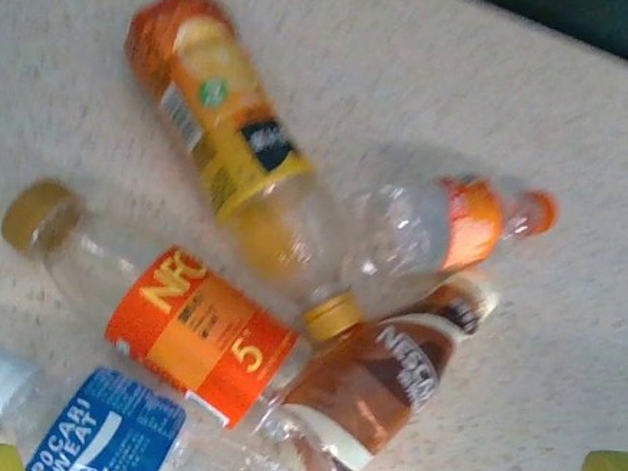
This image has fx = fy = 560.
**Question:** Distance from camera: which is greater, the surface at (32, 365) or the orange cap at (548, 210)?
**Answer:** The orange cap at (548, 210)

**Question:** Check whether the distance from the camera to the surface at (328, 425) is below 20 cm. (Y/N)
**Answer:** N

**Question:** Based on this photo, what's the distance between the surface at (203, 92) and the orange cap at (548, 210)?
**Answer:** Around 23 cm

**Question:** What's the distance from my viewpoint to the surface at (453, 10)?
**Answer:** Around 46 cm

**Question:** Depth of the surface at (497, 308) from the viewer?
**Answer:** Around 38 cm

